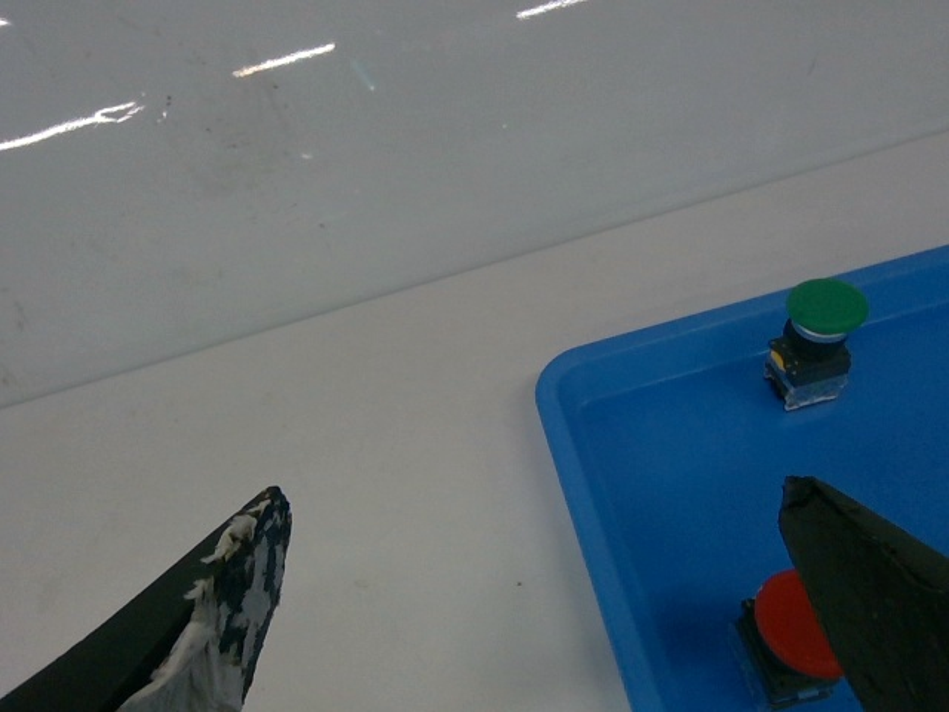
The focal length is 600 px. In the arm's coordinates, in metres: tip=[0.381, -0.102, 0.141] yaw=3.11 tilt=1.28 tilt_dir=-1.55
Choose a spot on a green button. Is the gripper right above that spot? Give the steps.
Green button: pixel (826, 307)
Spot straight below the gripper: below the image
Gap right in the image ≈ 0.145 m
Gap up in the image ≈ 0.182 m
Image right, in the arm's axes = (cos(yaw), sin(yaw)) = (cos(3.11), sin(3.11)) = (-1.000, 0.032)
Image up, in the arm's axes = (-sin(yaw), cos(yaw)) = (-0.032, -1.000)
Move = gap right × image right + gap up × image up = 0.145 × (-1.000, 0.032) + 0.182 × (-0.032, -1.000) = (-0.151, -0.177) m
Goal = tip + move = (0.381, -0.102) + (-0.151, -0.177) = (0.230, -0.279) m
Distance to move = √((-0.151)² + (-0.177)²) = 0.233 m
Lined up (within 0.02 m)? 0.233 ≥ 0.02, so no
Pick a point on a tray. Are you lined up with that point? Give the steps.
Tray: pixel (668, 447)
Spot straight below the gripper: below the image
Gap right in the image ≈ 0.061 m
Gap up in the image ≈ 0.158 m
Image right, in the arm's axes = (cos(yaw), sin(yaw)) = (cos(3.11), sin(3.11)) = (-1.000, 0.032)
Image up, in the arm's axes = (-sin(yaw), cos(yaw)) = (-0.032, -1.000)
Move = gap right × image right + gap up × image up = 0.061 × (-1.000, 0.032) + 0.158 × (-0.032, -1.000) = (-0.066, -0.156) m
Goal = tip + move = (0.381, -0.102) + (-0.066, -0.156) = (0.315, -0.258) m
Distance to move = √((-0.066)² + (-0.156)²) = 0.169 m
Lined up (within 0.02 m)? 0.169 ≥ 0.02, so no
